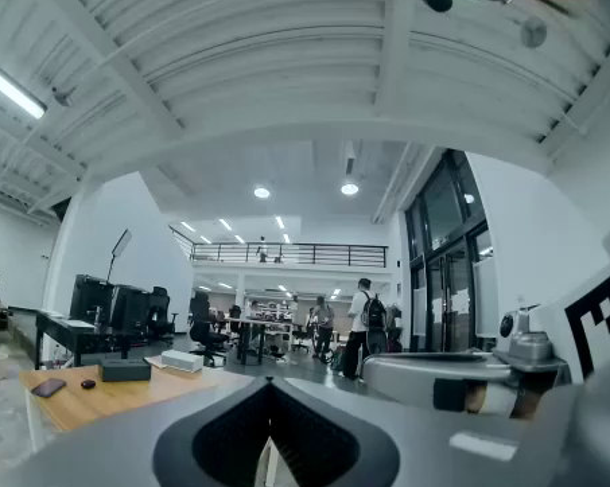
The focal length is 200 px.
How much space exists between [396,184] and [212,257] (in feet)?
19.641

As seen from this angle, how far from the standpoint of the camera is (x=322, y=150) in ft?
15.227

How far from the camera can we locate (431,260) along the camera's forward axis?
4.402 metres

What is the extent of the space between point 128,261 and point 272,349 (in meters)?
3.186

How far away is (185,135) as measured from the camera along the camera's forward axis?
1.607 meters

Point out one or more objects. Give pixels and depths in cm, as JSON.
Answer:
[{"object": "table", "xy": [97, 393], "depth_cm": 36.8}]

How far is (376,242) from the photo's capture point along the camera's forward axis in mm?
6598

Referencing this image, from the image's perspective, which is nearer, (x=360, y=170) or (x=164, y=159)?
(x=164, y=159)

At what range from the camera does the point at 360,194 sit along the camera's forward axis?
239.51 inches

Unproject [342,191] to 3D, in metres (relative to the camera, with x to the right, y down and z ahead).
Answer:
(1.089, -1.491, 5.944)

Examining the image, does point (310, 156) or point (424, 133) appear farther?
point (310, 156)

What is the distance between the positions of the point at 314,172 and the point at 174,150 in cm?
409.2

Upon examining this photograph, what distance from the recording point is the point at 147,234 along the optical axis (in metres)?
3.218

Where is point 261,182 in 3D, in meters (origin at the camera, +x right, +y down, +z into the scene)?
(-1.171, -1.760, 5.660)

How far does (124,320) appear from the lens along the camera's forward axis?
2196 millimetres

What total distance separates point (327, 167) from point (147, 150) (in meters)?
4.213

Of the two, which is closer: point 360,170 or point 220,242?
point 360,170

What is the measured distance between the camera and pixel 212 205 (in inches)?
247.65
